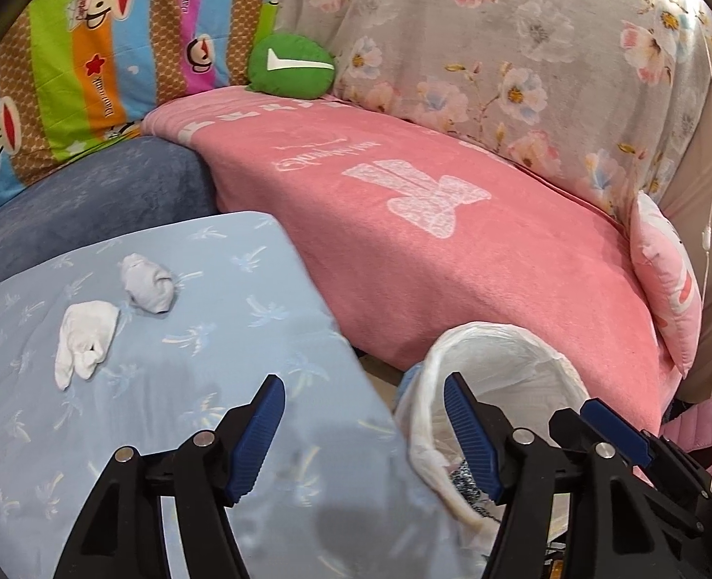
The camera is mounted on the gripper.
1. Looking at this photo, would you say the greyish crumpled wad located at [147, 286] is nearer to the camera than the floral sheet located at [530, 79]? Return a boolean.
True
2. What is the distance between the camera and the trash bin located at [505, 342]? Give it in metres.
0.333 metres.
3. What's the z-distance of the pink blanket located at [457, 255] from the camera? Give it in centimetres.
37.5 centimetres.
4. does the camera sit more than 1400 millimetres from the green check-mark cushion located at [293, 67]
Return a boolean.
False
